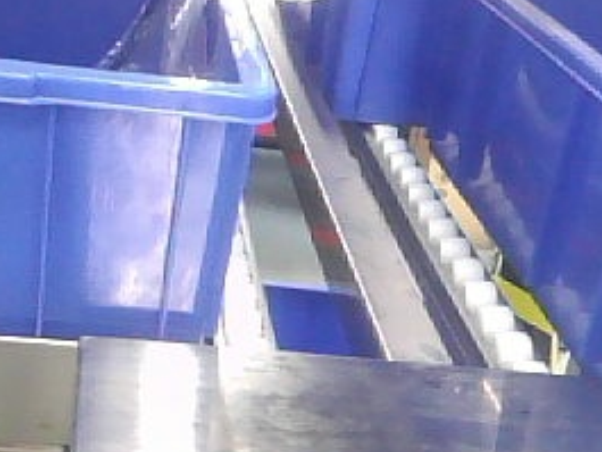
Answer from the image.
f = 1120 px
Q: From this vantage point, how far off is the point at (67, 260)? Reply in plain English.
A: The distance from the camera to the point at (67, 260) is 22.6 in.
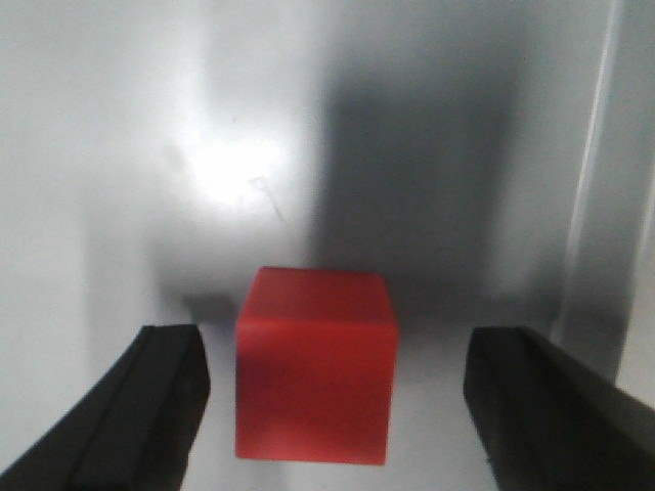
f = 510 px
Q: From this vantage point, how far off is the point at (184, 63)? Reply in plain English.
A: The distance from the camera to the point at (184, 63) is 4.9 in.
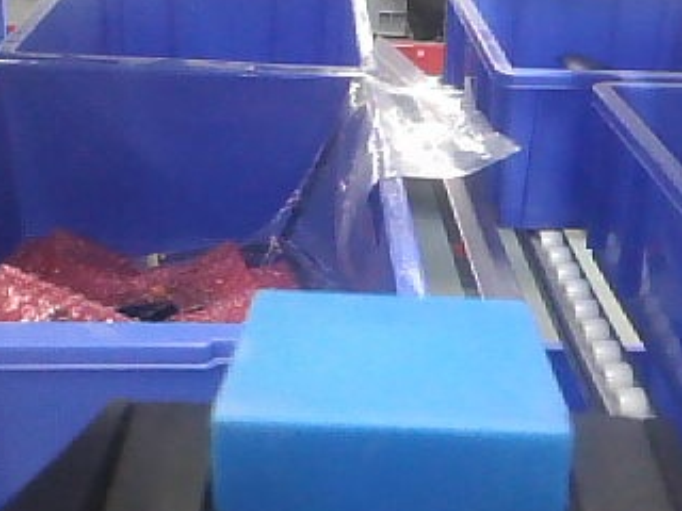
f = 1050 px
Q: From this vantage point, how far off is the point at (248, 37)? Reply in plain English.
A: The distance from the camera to the point at (248, 37) is 53.7 in.
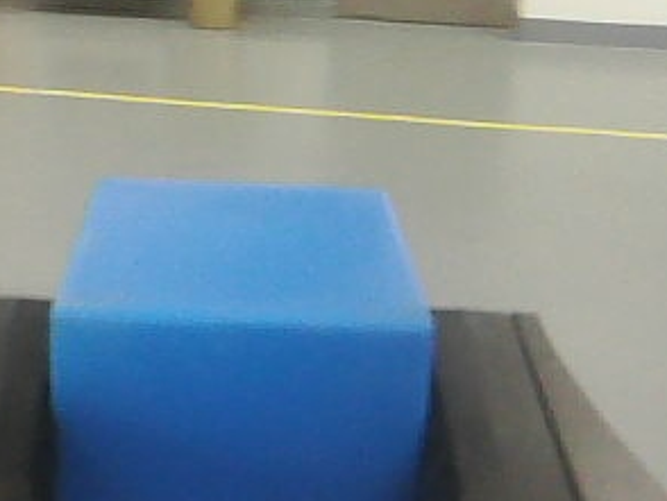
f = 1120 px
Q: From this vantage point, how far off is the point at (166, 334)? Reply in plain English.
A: The distance from the camera to the point at (166, 334) is 3.8 in.
